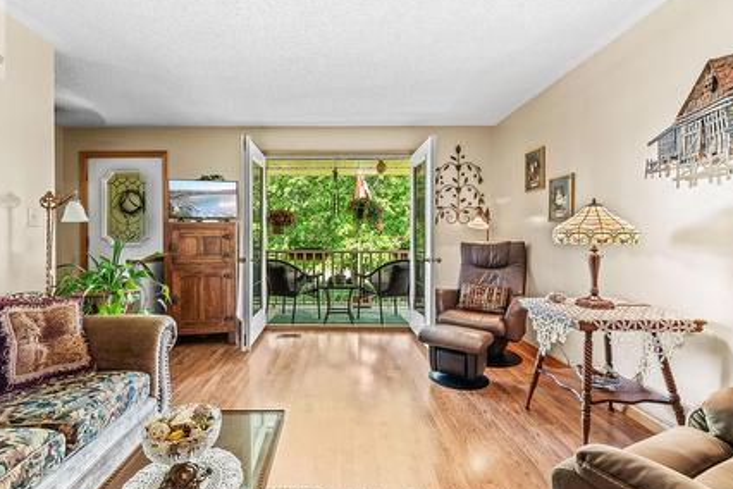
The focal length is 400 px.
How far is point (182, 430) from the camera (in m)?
1.209
